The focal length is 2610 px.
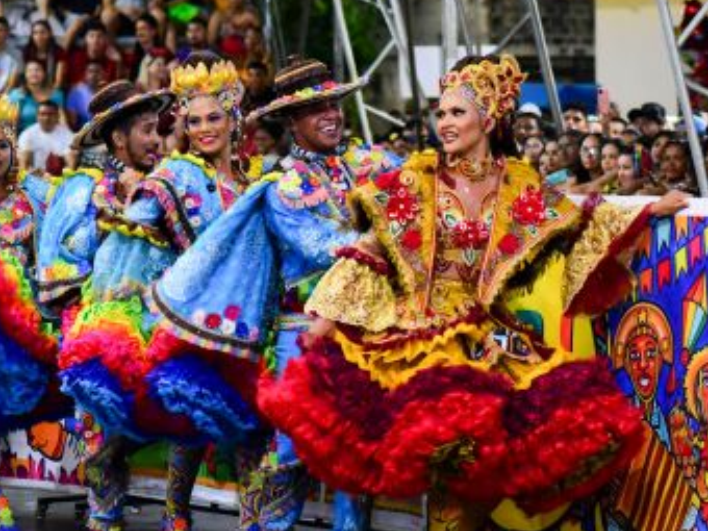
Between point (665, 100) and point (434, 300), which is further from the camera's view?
point (665, 100)

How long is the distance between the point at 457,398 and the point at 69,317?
7.61 feet

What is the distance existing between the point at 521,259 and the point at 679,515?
993 mm

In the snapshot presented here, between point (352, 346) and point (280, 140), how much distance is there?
7481 millimetres

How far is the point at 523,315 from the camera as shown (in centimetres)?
868

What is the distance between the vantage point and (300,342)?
28.6ft

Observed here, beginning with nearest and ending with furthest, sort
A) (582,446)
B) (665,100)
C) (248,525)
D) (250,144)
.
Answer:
(582,446)
(248,525)
(250,144)
(665,100)

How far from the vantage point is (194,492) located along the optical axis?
10663 millimetres

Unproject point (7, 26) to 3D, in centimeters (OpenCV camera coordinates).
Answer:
(-300, -207, 2268)

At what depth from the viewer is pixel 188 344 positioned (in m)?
9.25

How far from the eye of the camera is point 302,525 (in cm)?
1077

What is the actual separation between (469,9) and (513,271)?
19.3 meters

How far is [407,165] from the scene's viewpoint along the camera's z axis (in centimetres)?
859

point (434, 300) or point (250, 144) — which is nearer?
point (434, 300)

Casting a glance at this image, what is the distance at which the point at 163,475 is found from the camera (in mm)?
10925

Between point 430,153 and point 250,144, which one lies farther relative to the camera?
point 250,144

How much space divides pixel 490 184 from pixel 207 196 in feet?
4.73

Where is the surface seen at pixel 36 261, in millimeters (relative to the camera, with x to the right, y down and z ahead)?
(-1275, -17, 10506)

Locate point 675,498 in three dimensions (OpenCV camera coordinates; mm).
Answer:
(1056, 766, 8535)

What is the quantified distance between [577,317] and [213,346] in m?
1.31

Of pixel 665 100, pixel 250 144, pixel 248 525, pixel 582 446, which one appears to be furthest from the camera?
pixel 665 100

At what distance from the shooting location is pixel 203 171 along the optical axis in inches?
380

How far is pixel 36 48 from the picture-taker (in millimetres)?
22362
